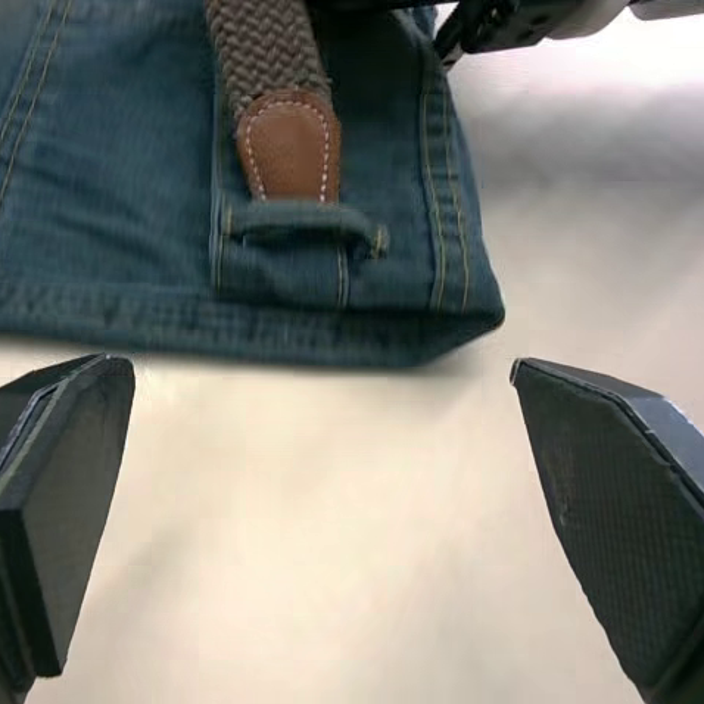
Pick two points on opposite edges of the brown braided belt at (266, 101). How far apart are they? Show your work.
Physical span ≈ 3.0 cm
Opposite edges: (231, 110), (329, 87)
Span in the image = √((329 - 231)² + (110 - 87)²) = 101 px
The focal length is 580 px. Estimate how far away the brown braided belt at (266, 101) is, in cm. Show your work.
Depth = focal length · physical span / span in the image = 580 · 3.0 / 101 = 17.2 cm
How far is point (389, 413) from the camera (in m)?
0.179
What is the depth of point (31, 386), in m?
0.075
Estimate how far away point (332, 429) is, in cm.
17.3
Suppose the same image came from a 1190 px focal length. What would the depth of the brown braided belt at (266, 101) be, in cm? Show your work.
Depth = focal length · physical span / span in the image = 1190 · 3.0 / 101 = 35.3 cm
